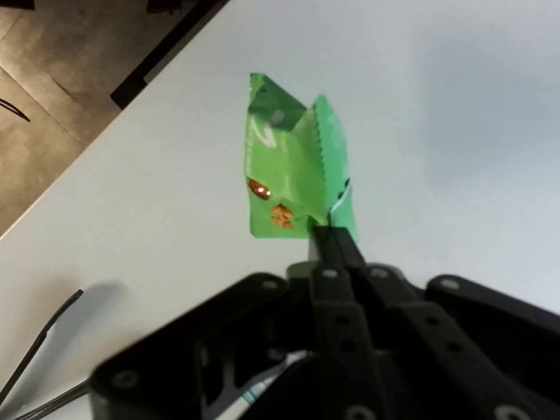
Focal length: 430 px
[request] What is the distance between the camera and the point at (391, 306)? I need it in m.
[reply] Its depth is about 0.108 metres.
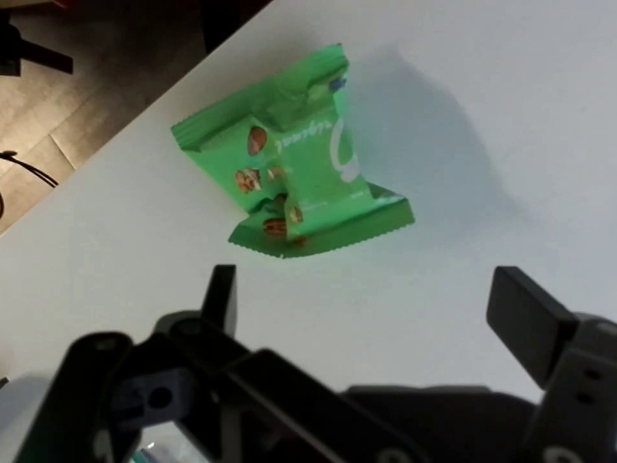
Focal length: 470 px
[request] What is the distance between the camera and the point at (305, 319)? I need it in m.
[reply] Its depth is about 0.258 metres.
